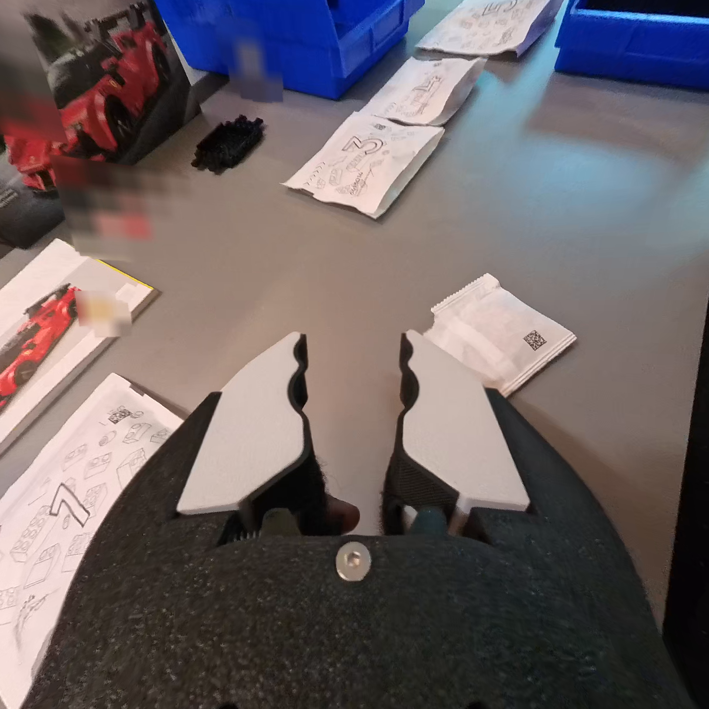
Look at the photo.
Q1. Which is nearest the camera out of the spot at column 189, row 380 and the spot at column 391, row 148?
A1. the spot at column 189, row 380

Q2. Which is nearest the camera out of the spot at column 612, row 495 and the spot at column 4, row 302?
A2. the spot at column 612, row 495

Q3. Which is nearest the camera out of the spot at column 213, row 277 and the spot at column 517, row 8?
A3. the spot at column 213, row 277

Q4. How far into the scene is the spot at column 655, row 67, counting from the camera?
A4. roughly 305 millimeters

Q5. Measure how far the spot at column 391, row 148 and the spot at column 612, row 495 are from each other.
A5. roughly 316 millimeters

